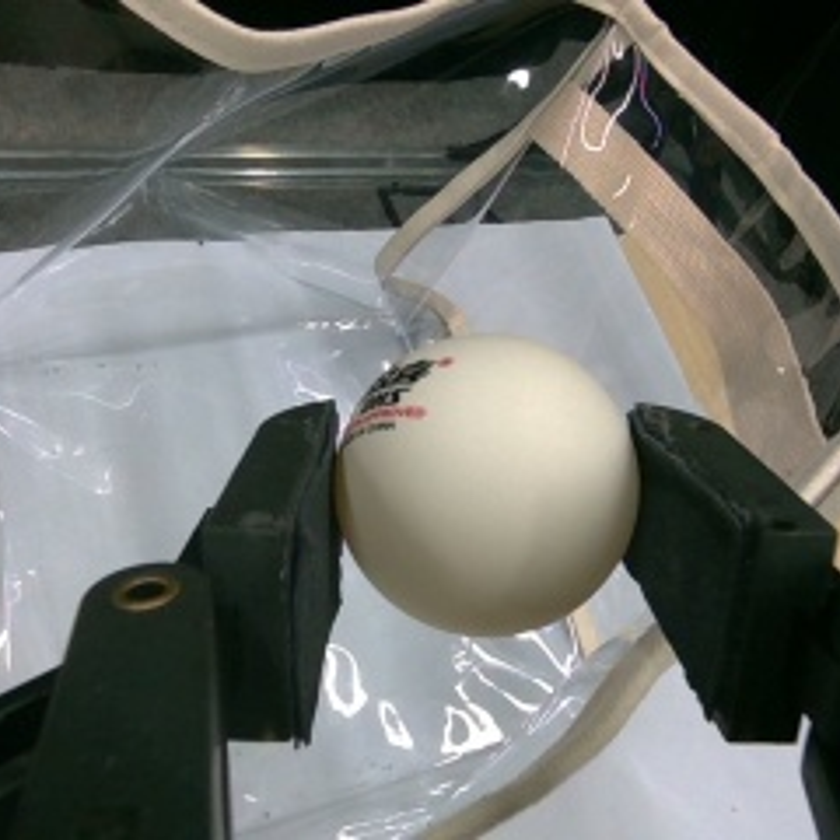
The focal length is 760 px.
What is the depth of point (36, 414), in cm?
31.6
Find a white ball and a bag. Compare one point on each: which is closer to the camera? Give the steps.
White ball: at (488, 477), depth ≈ 8.5 cm
Bag: at (162, 281), depth ≈ 35.8 cm
Comparison: 8.5 < 35.8
Closer: white ball
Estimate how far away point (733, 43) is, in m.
1.229
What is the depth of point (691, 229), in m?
0.277
